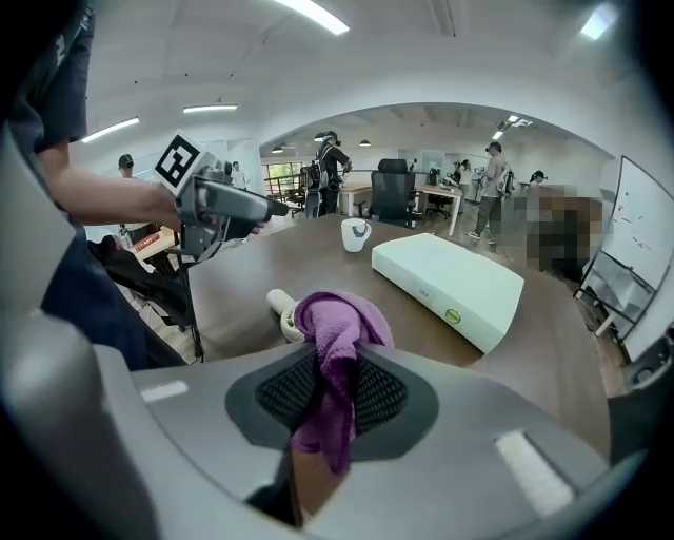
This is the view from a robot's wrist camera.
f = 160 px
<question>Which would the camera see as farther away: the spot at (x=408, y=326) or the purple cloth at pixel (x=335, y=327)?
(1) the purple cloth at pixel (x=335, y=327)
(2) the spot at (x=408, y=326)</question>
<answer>(2) the spot at (x=408, y=326)</answer>
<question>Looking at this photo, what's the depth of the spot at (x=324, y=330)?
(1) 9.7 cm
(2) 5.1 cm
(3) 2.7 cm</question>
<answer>(1) 9.7 cm</answer>
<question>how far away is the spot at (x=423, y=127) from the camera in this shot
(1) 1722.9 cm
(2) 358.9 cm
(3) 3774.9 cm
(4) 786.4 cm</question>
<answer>(2) 358.9 cm</answer>
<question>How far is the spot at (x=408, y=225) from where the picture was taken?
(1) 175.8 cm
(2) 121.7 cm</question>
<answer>(1) 175.8 cm</answer>
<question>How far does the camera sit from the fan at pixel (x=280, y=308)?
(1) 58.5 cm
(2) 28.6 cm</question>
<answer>(2) 28.6 cm</answer>
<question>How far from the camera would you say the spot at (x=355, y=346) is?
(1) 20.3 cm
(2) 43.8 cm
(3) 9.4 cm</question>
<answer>(3) 9.4 cm</answer>
